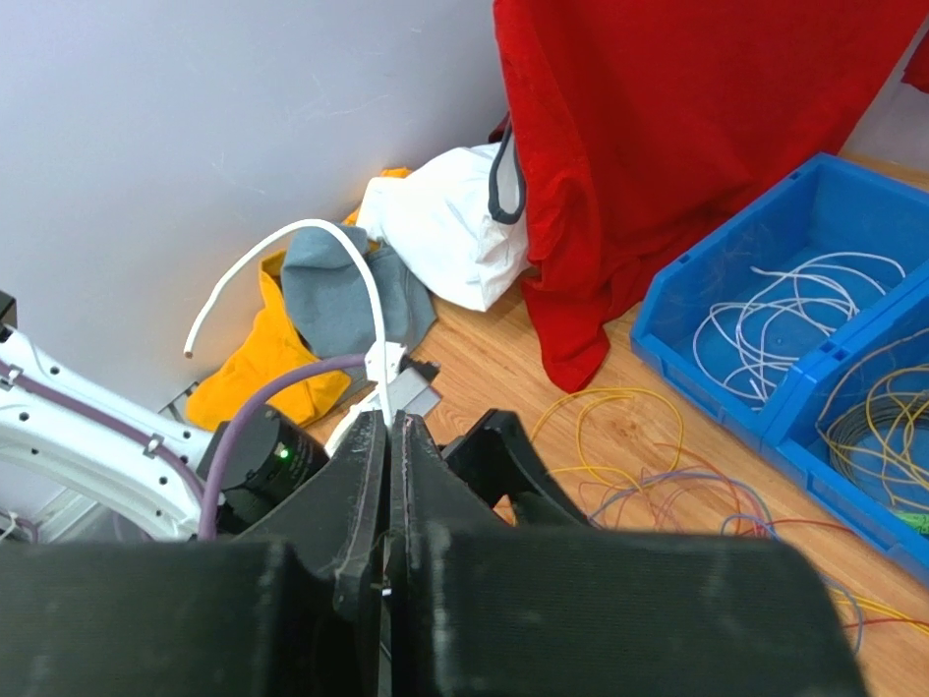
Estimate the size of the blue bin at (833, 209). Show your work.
True size ≈ 25.4 cm
Edge pixels: (678, 390), (898, 182)
Apparent size = √((898 - 678)² + (390 - 182)²) = 303 px
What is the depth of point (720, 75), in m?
0.510
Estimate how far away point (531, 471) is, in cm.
35.9
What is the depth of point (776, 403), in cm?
49.8
